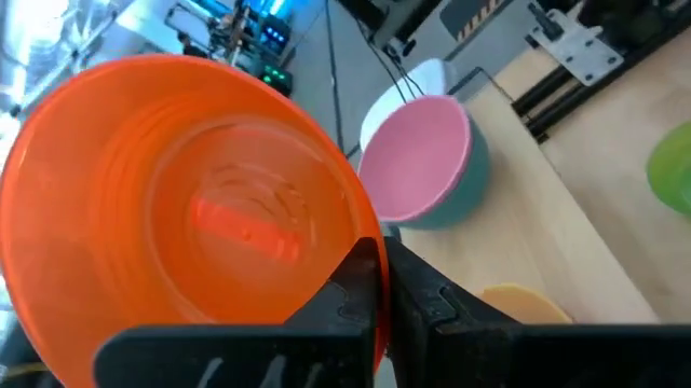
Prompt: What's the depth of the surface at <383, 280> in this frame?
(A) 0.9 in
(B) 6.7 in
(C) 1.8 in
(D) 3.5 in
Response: (D) 3.5 in

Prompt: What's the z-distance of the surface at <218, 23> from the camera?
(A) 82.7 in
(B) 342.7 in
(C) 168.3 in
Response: (C) 168.3 in

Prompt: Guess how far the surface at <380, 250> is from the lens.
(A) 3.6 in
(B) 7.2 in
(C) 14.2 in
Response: (A) 3.6 in

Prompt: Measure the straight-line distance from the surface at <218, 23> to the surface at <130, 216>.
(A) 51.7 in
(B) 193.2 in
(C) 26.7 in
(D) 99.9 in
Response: (B) 193.2 in

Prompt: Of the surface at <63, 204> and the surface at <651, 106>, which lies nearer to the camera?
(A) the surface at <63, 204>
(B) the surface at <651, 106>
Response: (A) the surface at <63, 204>

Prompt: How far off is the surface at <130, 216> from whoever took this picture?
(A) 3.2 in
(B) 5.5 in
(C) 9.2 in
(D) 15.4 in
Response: (B) 5.5 in

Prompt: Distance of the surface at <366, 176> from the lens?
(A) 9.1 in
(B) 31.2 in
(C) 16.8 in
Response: (C) 16.8 in

